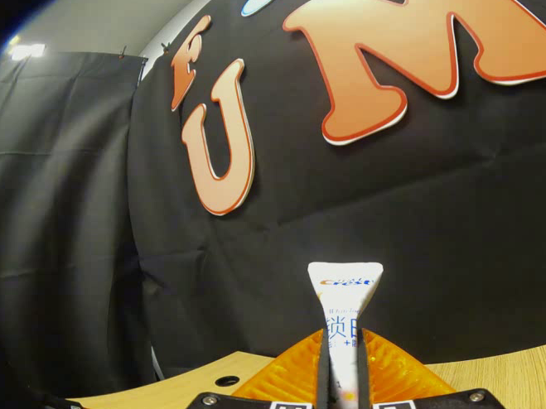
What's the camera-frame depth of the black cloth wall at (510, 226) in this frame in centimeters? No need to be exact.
Roughly 19 centimetres.
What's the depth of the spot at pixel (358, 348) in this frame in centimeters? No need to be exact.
Roughly 10 centimetres.
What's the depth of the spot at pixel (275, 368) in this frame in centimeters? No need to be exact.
Roughly 9 centimetres.
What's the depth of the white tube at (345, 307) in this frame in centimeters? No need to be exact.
Roughly 13 centimetres.
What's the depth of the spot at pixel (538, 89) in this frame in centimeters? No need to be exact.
Roughly 14 centimetres.
